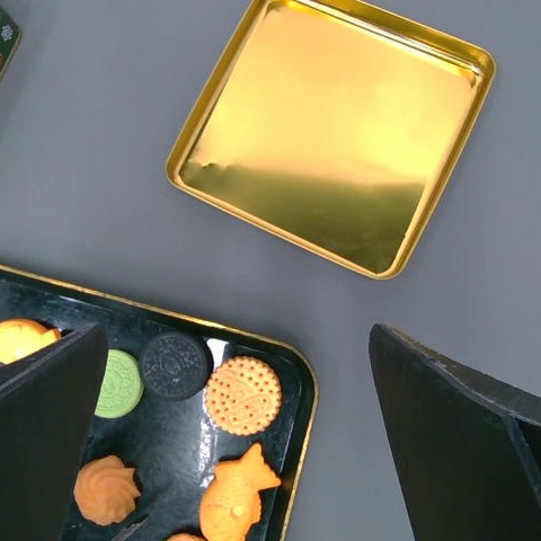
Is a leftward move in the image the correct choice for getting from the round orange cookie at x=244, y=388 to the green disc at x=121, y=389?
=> yes
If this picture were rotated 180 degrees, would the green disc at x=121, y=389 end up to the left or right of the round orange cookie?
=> right
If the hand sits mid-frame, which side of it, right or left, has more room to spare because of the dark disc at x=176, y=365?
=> right
